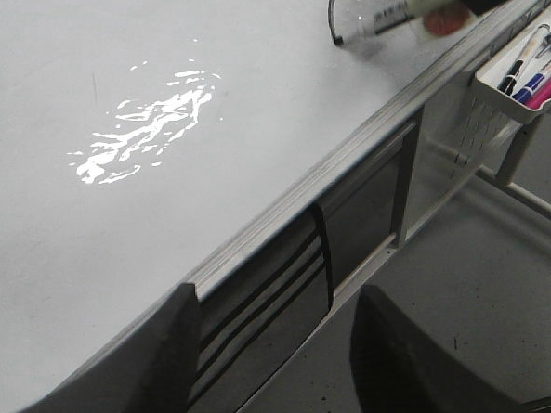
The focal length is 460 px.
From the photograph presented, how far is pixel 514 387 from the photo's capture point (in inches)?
39.53

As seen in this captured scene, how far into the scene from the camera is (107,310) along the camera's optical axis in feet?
0.910

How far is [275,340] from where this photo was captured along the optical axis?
22.22 inches

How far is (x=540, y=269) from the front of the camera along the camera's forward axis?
3.713 feet

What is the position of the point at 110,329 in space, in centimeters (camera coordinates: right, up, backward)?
(-9.9, -7.3, -27.9)

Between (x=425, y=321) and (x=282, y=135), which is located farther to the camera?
(x=425, y=321)

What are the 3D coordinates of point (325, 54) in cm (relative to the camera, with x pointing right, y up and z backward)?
(3.6, 10.9, -32.4)

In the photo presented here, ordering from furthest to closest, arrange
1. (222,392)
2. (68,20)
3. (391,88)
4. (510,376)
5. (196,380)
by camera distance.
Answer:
(510,376) > (222,392) > (196,380) > (391,88) > (68,20)

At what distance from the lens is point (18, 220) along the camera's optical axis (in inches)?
9.74

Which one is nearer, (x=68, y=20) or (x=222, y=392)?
(x=68, y=20)

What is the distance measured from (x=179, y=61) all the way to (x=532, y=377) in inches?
41.61

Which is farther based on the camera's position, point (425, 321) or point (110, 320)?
point (425, 321)

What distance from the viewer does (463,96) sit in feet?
1.858

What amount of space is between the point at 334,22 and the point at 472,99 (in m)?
0.351

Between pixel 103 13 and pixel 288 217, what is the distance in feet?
0.560

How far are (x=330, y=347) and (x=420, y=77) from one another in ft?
2.808

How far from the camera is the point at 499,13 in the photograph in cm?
39.0

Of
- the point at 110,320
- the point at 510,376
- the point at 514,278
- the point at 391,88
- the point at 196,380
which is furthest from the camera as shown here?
the point at 514,278

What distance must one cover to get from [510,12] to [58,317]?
0.420 m

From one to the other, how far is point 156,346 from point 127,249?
20.7 cm

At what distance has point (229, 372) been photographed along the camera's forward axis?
0.517 metres

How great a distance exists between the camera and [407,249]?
1.203m

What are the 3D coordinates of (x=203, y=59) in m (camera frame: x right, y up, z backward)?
(-0.045, 0.092, -0.285)
